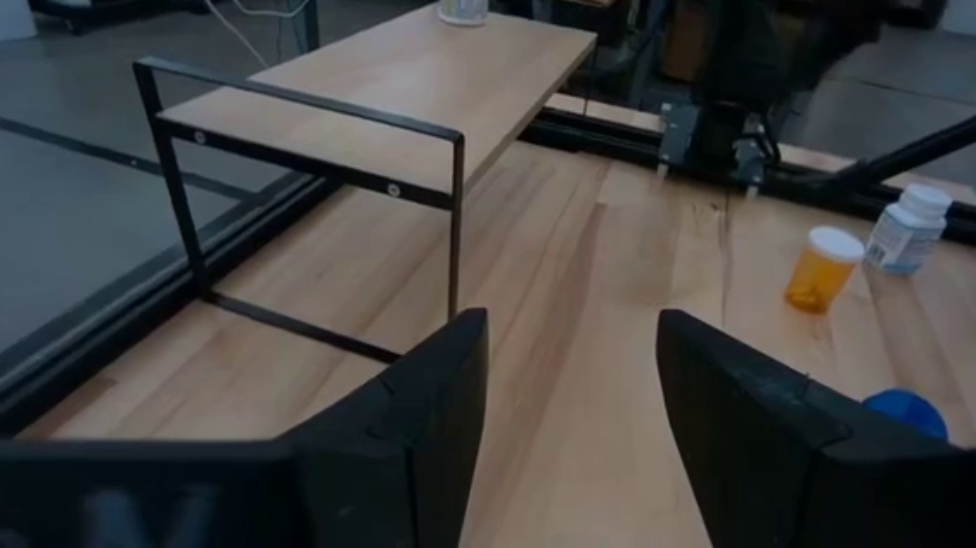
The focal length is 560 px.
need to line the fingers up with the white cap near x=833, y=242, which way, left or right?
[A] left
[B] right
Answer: [B] right
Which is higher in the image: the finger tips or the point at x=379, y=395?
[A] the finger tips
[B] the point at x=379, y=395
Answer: [A] the finger tips
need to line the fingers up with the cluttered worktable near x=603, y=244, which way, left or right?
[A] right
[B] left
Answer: [A] right
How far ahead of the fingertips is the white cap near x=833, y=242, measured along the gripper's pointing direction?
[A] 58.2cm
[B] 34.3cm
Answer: [B] 34.3cm
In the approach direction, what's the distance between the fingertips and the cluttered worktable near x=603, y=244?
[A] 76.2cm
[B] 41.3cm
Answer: [B] 41.3cm
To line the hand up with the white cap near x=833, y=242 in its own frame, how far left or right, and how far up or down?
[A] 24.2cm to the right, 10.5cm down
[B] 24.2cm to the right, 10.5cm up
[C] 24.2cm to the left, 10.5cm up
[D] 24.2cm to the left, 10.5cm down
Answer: [A] 24.2cm to the right, 10.5cm down
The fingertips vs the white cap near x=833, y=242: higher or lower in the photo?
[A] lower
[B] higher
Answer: [A] lower
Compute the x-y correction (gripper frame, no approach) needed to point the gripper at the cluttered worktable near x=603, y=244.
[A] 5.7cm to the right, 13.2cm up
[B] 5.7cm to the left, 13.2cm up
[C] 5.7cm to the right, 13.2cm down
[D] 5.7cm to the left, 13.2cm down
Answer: [C] 5.7cm to the right, 13.2cm down
